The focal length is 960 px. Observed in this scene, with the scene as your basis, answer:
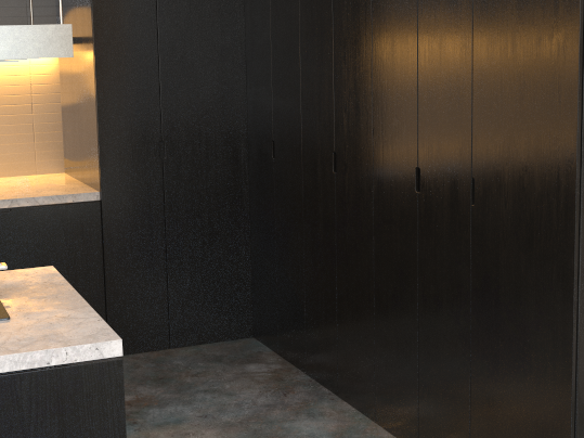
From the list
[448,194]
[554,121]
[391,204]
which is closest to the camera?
[554,121]

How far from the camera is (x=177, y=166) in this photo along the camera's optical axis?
5422 mm

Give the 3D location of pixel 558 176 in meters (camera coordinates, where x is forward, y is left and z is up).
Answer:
(3.17, -0.85, 0.14)

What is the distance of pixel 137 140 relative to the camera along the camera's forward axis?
530 centimetres

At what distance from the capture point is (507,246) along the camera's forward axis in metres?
3.45

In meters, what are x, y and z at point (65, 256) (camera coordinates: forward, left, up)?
(5.23, 1.25, -0.21)

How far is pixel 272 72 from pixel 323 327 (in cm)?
139

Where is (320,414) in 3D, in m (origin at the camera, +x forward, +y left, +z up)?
(4.58, -0.13, -0.92)

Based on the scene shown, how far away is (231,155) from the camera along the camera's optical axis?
219 inches

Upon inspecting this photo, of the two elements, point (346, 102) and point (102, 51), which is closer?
point (346, 102)

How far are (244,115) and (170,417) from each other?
187 cm

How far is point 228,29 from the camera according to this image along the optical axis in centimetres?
543

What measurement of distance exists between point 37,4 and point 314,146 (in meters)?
2.30

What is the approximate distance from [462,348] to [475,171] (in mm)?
695

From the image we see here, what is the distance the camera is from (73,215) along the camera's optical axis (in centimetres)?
521

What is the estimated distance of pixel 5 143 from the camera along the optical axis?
19.6 ft

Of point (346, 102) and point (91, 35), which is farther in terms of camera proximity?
point (91, 35)

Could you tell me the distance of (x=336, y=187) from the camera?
4.61 meters

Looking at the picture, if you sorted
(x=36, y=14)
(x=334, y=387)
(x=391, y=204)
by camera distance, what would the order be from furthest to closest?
1. (x=36, y=14)
2. (x=334, y=387)
3. (x=391, y=204)

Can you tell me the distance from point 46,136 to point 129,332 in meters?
1.49

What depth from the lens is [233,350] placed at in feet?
18.2

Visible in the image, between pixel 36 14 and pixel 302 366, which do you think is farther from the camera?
pixel 36 14

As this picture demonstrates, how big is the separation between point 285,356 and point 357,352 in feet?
2.86
